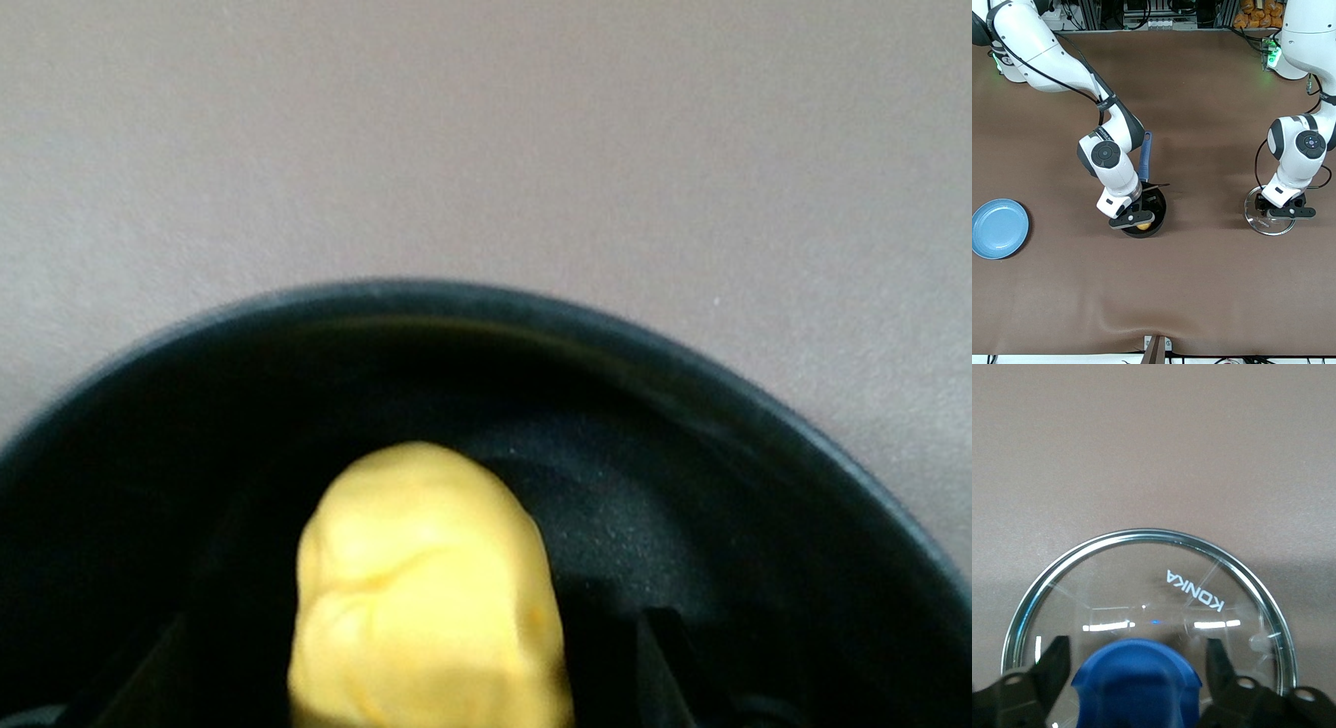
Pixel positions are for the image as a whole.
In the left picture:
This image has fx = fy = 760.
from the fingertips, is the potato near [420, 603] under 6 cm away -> Yes.
